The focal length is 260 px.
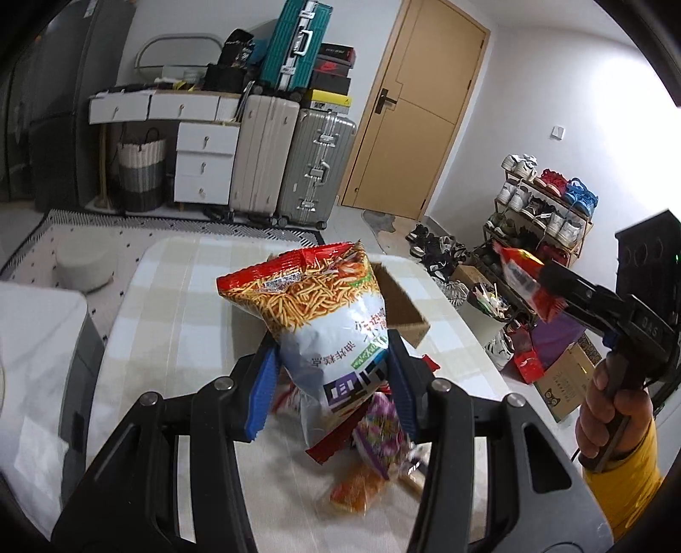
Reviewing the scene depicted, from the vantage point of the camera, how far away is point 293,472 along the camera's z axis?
27.4 centimetres

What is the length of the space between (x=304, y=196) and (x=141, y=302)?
1.761 meters

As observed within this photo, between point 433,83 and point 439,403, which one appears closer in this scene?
point 439,403

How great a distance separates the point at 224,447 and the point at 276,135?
76.49 inches

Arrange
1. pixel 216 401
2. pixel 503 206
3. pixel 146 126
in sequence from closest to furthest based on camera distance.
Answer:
pixel 216 401
pixel 146 126
pixel 503 206

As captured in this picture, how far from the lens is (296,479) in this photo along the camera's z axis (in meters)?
0.266

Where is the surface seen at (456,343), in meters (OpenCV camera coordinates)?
(0.328, 0.195, 0.615)

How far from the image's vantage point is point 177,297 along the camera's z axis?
46.4 centimetres

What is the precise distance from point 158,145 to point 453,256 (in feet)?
9.222

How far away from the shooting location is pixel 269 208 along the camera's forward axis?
2020 mm

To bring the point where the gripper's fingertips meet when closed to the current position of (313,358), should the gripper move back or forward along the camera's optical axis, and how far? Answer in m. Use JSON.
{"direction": "back", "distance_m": 0.029}

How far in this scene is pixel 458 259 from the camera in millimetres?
2451

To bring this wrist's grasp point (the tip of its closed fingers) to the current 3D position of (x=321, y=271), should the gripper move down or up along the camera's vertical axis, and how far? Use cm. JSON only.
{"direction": "up", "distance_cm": 3.4}

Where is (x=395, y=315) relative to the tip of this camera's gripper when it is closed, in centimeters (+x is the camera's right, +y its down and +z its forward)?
(11.9, 5.3, 34.6)

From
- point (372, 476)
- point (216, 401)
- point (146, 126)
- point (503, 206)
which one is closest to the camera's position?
point (216, 401)

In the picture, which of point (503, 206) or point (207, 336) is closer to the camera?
point (207, 336)

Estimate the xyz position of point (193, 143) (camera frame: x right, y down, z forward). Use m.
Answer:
(-0.948, -0.860, 1.455)

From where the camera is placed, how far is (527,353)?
151.0cm

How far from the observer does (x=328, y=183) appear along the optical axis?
2.029m

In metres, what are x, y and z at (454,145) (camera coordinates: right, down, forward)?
(1.628, -1.643, 2.933)

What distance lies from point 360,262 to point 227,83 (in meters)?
1.987

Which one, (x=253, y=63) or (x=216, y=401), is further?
(x=253, y=63)

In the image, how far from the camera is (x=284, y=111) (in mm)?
1577

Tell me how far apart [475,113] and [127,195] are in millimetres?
3903

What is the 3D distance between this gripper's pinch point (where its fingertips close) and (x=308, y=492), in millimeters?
293

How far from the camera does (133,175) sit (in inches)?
53.91

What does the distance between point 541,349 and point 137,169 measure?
10.740 ft
